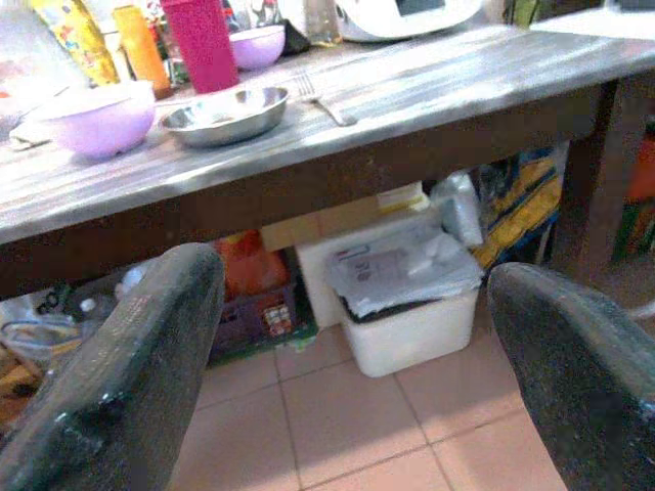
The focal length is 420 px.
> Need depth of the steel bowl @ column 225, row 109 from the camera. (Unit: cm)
Maybe 53.9 centimetres.
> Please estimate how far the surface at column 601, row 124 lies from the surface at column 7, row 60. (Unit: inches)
Estimated: 40.6 inches.
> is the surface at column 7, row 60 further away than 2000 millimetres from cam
No
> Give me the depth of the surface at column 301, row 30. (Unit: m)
It's about 0.940 metres away.
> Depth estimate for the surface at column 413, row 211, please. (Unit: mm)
1073 millimetres.
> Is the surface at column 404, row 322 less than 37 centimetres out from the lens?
No
